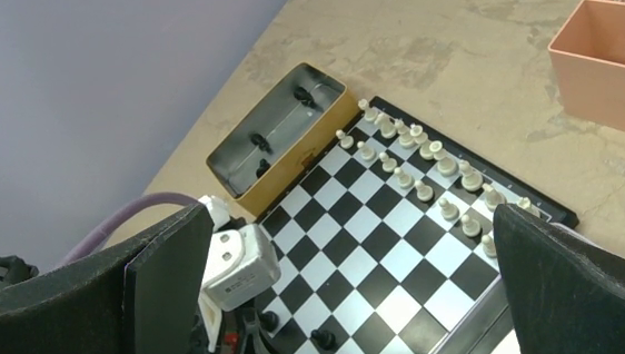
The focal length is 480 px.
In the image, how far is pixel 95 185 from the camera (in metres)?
0.761

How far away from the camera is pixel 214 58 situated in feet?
2.766

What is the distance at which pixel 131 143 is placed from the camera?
78.4cm

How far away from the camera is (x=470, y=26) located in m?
0.582

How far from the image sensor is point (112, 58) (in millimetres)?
733

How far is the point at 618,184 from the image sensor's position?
0.384 meters

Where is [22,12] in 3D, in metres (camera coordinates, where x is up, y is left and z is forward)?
(0.212, 0.371, 0.647)

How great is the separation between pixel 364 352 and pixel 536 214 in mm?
187

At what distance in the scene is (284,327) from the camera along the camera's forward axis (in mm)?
475

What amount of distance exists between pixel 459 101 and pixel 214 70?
1.553ft

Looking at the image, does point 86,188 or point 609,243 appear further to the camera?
point 86,188

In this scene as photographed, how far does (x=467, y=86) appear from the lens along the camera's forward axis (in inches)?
20.97

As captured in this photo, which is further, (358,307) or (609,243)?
(358,307)

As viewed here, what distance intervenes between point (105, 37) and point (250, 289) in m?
0.561

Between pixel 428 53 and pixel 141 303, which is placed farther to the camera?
pixel 428 53

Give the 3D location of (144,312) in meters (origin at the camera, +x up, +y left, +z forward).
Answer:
(-0.029, 0.036, 0.107)

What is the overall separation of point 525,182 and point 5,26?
651 mm

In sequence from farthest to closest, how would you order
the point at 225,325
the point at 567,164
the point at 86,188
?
the point at 86,188
the point at 567,164
the point at 225,325

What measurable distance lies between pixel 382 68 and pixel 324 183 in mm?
187

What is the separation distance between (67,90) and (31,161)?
0.109 metres

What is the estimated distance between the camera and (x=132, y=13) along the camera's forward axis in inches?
29.00

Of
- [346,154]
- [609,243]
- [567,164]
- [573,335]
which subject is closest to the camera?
[573,335]

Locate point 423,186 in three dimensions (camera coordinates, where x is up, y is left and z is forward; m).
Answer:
(-0.009, -0.107, 0.456)
